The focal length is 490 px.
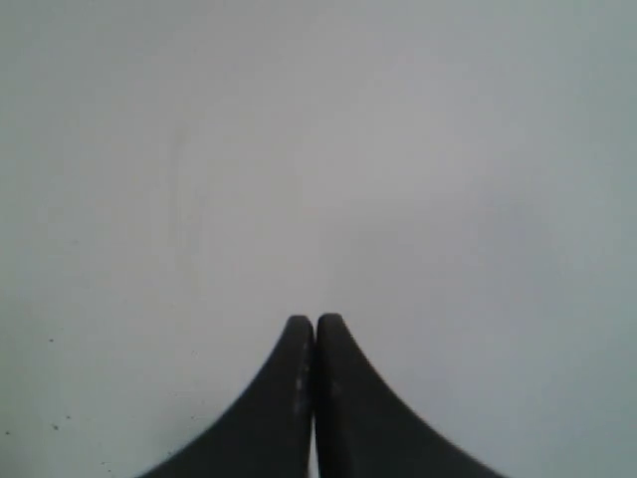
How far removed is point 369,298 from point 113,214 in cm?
19.9

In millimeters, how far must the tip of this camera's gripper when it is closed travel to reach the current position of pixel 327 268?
238

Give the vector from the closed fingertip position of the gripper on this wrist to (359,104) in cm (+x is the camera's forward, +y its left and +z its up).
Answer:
(26.0, -3.4, 12.0)

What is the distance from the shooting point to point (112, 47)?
39.1 cm

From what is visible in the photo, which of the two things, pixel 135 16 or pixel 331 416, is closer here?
pixel 331 416

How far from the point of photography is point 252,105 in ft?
1.25

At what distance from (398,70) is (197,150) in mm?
168

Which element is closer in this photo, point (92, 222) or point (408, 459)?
point (408, 459)

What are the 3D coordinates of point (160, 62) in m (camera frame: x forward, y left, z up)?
(0.388, 0.123, 0.123)

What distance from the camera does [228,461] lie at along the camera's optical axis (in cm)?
6.1

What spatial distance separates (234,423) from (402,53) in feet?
1.19

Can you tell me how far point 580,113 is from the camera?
37.5cm

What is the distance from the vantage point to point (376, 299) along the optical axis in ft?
1.16

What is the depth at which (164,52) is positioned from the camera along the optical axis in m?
0.39

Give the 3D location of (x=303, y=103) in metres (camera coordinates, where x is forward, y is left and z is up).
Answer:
(0.381, 0.011, 0.089)

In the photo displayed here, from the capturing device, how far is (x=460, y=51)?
0.39m

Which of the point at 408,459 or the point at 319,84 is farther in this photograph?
the point at 319,84

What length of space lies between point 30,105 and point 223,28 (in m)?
0.16

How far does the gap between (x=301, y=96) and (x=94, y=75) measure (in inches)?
6.42

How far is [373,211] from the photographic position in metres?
0.36

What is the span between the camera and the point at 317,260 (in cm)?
35.9

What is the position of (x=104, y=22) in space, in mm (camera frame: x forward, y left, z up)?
(395, 170, 156)

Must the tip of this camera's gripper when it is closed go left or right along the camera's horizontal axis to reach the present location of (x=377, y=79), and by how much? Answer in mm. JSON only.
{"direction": "right", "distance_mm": 48}

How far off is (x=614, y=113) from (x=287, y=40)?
257 millimetres

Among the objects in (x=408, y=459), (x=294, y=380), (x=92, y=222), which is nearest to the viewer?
(x=408, y=459)

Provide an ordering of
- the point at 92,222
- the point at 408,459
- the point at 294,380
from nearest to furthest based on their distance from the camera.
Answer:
1. the point at 408,459
2. the point at 294,380
3. the point at 92,222

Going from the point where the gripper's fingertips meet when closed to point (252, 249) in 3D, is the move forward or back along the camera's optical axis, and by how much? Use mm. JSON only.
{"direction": "forward", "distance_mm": 241}
